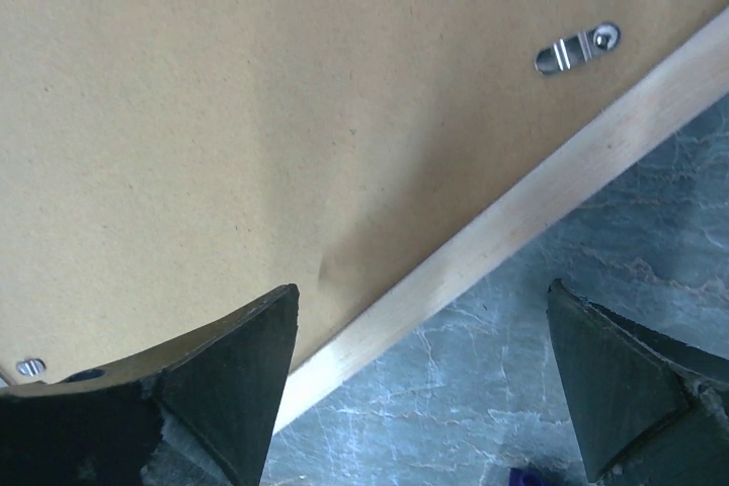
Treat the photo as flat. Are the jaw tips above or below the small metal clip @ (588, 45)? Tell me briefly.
In the photo, the jaw tips are below the small metal clip @ (588, 45).

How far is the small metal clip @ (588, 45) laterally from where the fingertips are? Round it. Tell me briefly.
Maybe 5 cm to the right.

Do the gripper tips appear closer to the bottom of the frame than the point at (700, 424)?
No.

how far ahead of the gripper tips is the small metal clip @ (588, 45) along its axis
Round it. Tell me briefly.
4 cm ahead.

